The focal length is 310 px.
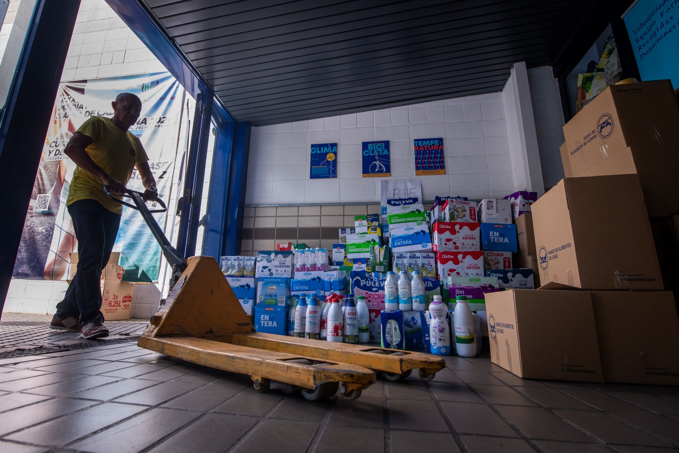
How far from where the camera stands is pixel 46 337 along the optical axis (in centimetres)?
188

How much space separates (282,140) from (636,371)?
3867 millimetres

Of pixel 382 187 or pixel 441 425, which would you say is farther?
pixel 382 187

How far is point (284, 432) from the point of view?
734 millimetres

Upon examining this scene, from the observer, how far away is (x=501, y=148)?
142 inches

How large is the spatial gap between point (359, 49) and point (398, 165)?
4.32 ft

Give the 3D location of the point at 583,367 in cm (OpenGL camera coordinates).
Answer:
(103, -59, -132)

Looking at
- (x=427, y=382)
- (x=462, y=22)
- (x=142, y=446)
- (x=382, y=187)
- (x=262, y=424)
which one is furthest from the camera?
(x=382, y=187)

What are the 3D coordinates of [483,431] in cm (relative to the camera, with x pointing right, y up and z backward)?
(36, -51, -77)

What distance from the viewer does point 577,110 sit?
313 centimetres

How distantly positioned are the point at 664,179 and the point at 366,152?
2729 millimetres

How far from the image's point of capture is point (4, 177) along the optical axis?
1.52m

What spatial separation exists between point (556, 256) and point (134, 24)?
3649 mm

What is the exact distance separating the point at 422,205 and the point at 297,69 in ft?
6.47

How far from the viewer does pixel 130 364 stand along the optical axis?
137 cm

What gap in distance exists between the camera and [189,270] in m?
1.64

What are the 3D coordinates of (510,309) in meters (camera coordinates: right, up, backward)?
(0.80, -0.39, -1.47)

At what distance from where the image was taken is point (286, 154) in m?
4.07

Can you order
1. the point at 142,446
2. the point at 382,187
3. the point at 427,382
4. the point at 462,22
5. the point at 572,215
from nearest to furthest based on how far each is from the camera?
the point at 142,446 < the point at 427,382 < the point at 572,215 < the point at 462,22 < the point at 382,187

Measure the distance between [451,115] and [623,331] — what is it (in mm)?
3068

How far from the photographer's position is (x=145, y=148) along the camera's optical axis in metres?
3.77

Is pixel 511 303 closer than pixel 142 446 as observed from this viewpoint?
No

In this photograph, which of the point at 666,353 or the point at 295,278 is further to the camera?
the point at 295,278
